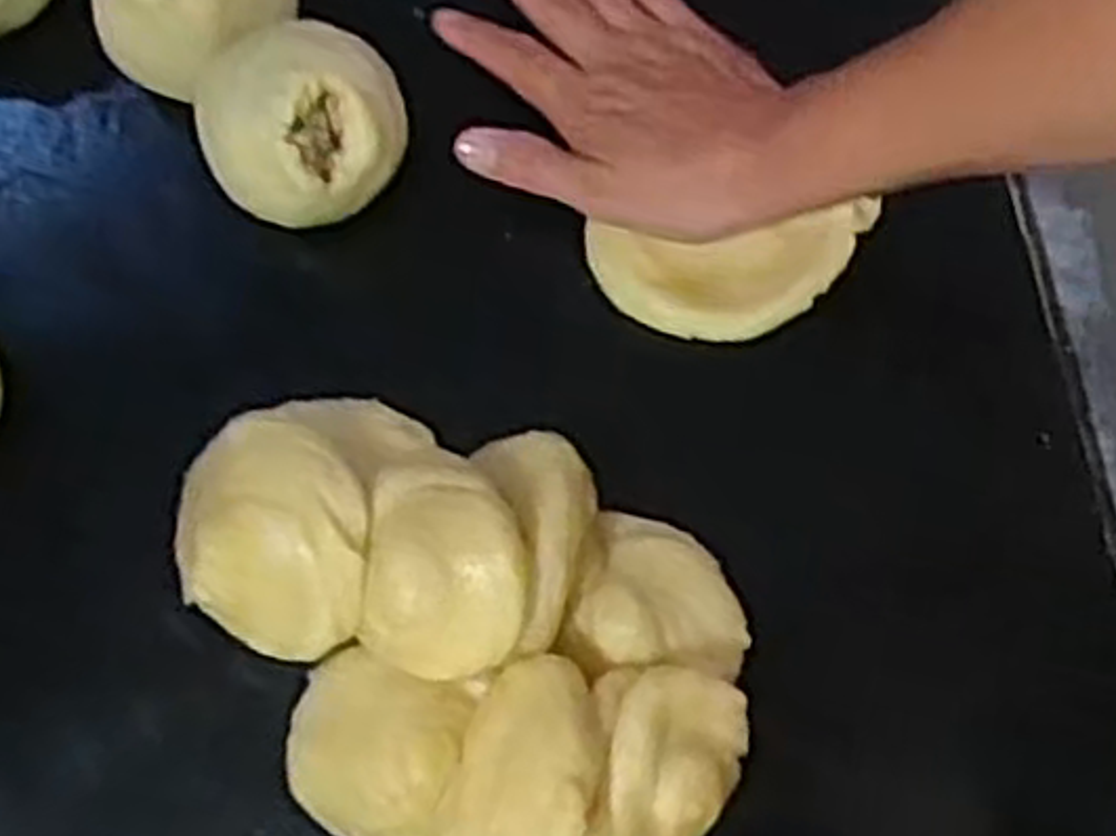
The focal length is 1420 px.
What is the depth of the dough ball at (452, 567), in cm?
50.3
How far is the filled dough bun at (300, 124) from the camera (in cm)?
54.8
